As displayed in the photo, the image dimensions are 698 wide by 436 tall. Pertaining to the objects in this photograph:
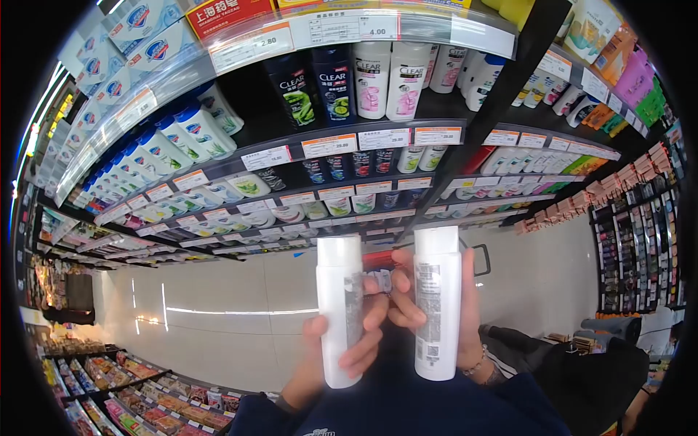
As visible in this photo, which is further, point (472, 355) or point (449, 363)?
point (472, 355)

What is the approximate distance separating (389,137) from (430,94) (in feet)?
0.509

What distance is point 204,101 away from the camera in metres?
0.273

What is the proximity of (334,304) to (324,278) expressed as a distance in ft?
0.090

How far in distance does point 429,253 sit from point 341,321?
107mm

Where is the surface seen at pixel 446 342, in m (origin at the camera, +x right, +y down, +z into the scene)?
(0.095, 0.115, 0.194)

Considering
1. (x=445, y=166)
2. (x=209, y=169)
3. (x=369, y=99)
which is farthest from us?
(x=445, y=166)

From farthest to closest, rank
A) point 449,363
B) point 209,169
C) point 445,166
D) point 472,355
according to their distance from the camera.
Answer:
point 445,166 → point 209,169 → point 472,355 → point 449,363

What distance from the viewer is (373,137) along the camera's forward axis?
14.43 inches

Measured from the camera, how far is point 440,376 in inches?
7.54

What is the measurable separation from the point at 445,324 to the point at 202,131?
17.16 inches

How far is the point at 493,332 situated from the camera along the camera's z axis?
4.036ft

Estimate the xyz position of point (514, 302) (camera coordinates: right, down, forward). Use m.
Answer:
(1.152, 0.516, 1.227)

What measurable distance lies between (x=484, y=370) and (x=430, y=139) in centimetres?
41.9

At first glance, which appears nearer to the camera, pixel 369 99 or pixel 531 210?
pixel 369 99

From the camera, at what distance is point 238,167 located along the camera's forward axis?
382mm

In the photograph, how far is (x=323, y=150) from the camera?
1.237ft

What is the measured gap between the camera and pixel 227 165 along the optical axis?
37.5 cm

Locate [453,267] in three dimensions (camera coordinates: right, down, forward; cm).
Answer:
(9.8, 3.6, 20.1)

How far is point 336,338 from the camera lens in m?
0.203

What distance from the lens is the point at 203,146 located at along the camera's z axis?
0.316 m

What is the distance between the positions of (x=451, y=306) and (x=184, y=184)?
53.9 cm

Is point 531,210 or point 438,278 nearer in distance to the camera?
point 438,278
